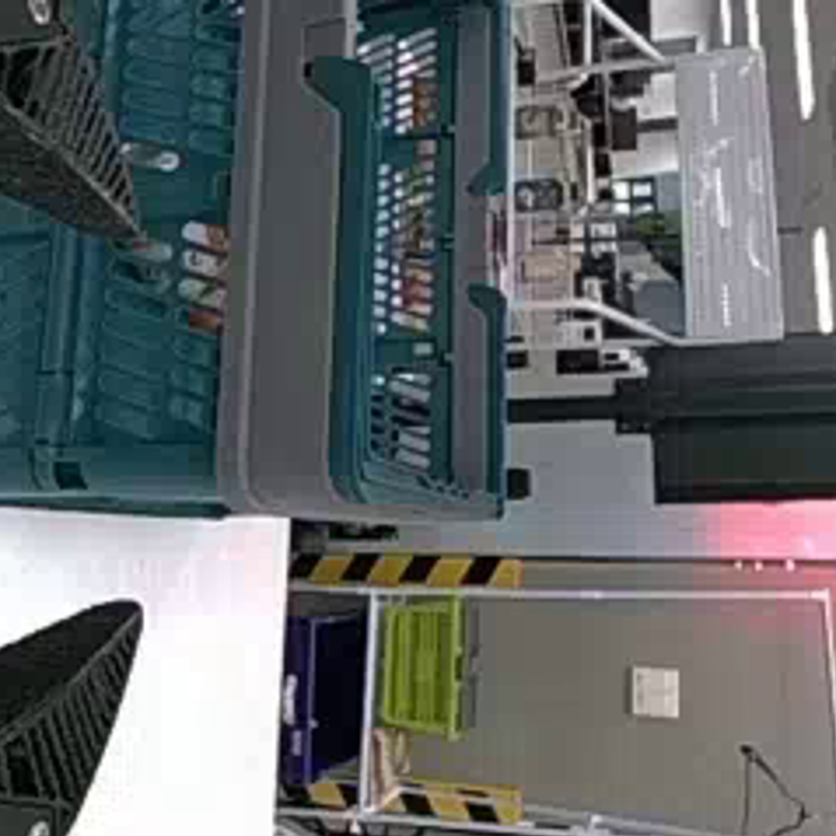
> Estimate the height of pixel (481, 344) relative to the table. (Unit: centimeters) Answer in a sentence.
Relative to the table, the height of pixel (481, 344) is 21.9 cm.
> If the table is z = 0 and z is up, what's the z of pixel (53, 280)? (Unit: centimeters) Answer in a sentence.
Measured up from the table, pixel (53, 280) is at 9.9 cm.
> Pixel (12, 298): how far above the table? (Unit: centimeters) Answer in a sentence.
Pixel (12, 298) is 7.0 cm above the table.
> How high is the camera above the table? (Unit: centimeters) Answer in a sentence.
The camera is 35.3 cm above the table.
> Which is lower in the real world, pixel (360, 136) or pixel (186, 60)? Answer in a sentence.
Of pixel (360, 136) and pixel (186, 60), pixel (186, 60) is lower.
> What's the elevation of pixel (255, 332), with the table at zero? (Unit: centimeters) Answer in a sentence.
Relative to the table, the height of pixel (255, 332) is 20.0 cm.
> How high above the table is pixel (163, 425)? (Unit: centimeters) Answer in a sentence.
Pixel (163, 425) is 15.4 cm above the table.
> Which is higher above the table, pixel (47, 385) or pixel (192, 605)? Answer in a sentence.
The one that's higher is pixel (47, 385).
